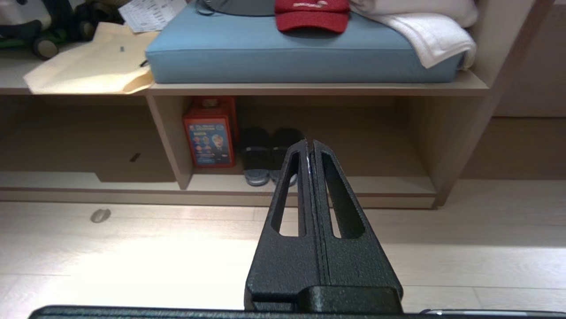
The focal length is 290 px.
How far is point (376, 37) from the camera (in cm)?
64.4
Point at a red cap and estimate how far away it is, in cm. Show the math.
Position in the image: (299, 13)
Opposite edges: (275, 16), (348, 16)
Apparent size = 348 − 275 = 73 px
Real size ≈ 17.7 cm
Distance = focal length × real size ÷ apparent size = 290 × 17.7 ÷ 73 = 70.3 cm
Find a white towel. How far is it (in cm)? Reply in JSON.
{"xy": [439, 39], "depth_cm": 61.3}
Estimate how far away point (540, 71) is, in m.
1.106
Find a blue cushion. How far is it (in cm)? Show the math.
Position in the image: (221, 48)
Opposite edges: (152, 42), (407, 41)
Apparent size = √((407 − 152)² + (42 − 41)²) = 255 px
Real size ≈ 58.2 cm
Distance = focal length × real size ÷ apparent size = 290 × 58.2 ÷ 255 = 66.2 cm
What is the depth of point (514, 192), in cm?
95.9
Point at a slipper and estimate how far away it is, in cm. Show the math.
Position in the image: (254, 138)
Opposite edges: (242, 157), (271, 155)
Apparent size = √((271 − 242)² + (157 − 155)²) = 29 px
Real size ≈ 9.8 cm
Distance = focal length × real size ÷ apparent size = 290 × 9.8 ÷ 29 = 98.0 cm
